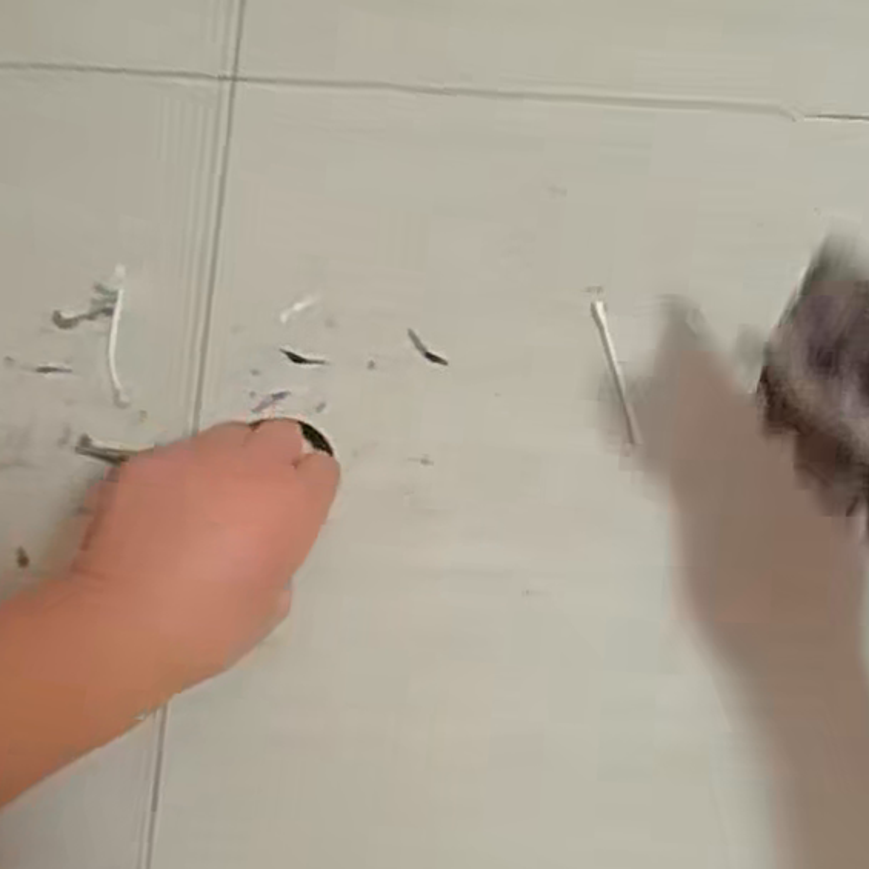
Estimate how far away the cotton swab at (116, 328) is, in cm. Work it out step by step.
Opposite edges: (116, 267), (117, 405)
Real span ≈ 6.6 cm
Apparent span = √((117 - 116)² + (405 - 267)²) = 138 px
Focal length ≈ 1030 px
Distance = focal length · real span / apparent span = 1030 · 6.6 / 138 = 49.3 cm
